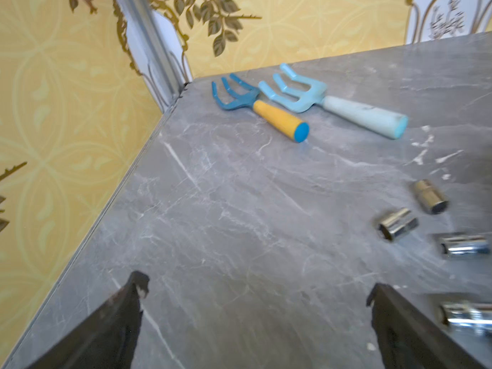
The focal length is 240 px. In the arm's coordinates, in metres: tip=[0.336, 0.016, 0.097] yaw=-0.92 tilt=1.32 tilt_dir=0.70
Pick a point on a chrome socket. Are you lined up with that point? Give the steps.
Chrome socket: pixel (480, 318)
Spot straight below the gripper: (283, 357)
Error right in the picture: about 0.118 m
Error up in the picture: about 0.008 m
Picture right, in the arm's axes = (cos(yaw), sin(yaw)) = (cos(-0.92), sin(-0.92)) = (0.606, -0.796)
Picture up, in the arm's axes = (-sin(yaw), cos(yaw)) = (0.796, 0.606)
Move = error right * picture right + error up * picture up = 0.118 * (0.606, -0.796) + 0.008 * (0.796, 0.606) = (0.078, -0.089) m
New position = tip + move = (0.336, 0.016) + (0.078, -0.089) = (0.414, -0.073) m
Length of the move = sqrt(0.078^2 + (-0.089)^2) = 0.118 m
Lined up (within 0.02 m)? 0.118 >= 0.02, so no
